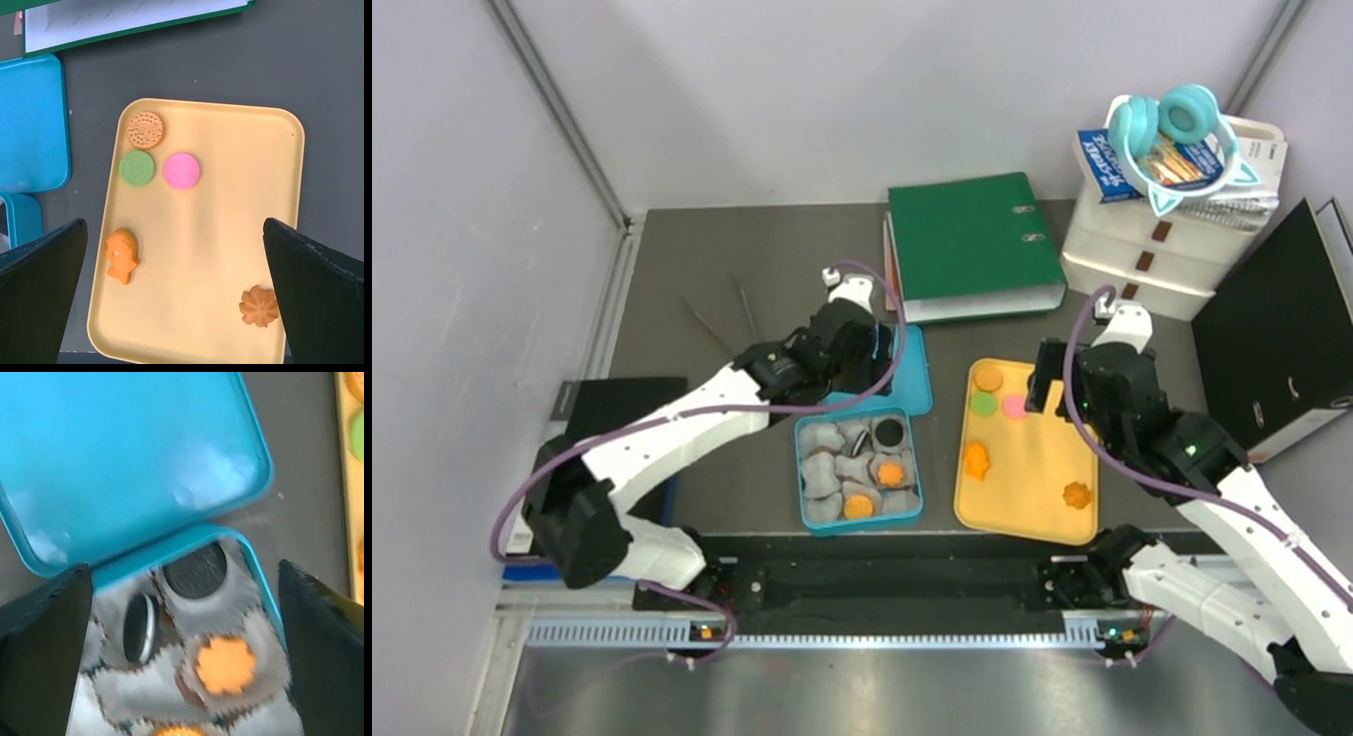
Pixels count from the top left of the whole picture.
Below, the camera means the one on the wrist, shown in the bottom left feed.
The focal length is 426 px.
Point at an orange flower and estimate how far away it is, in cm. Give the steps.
Pixel: (224, 664)
Edge pixels: (194, 665), (254, 665)
Apparent span = 254 − 194 = 60 px
Real span ≈ 4.3 cm
Depth = focal length × real span / apparent span = 426 × 4.3 / 60 = 30.5 cm
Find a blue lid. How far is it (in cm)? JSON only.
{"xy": [99, 409], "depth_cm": 29.3}
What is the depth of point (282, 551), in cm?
32.4
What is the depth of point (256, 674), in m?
0.302
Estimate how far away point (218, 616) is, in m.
0.300
